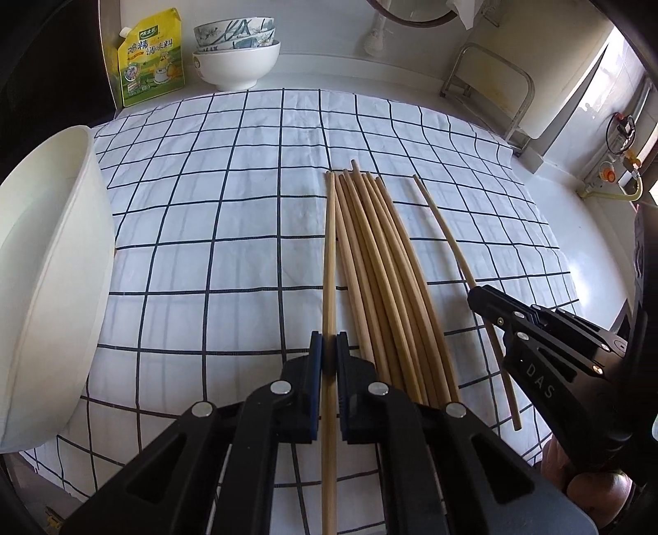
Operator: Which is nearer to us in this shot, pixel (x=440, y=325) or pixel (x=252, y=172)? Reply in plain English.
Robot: The nearer one is pixel (x=440, y=325).
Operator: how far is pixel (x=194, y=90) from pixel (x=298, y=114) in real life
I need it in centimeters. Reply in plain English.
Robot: About 22.4 centimetres apart.
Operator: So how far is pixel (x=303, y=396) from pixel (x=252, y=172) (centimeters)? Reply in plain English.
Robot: Around 18.9 centimetres.
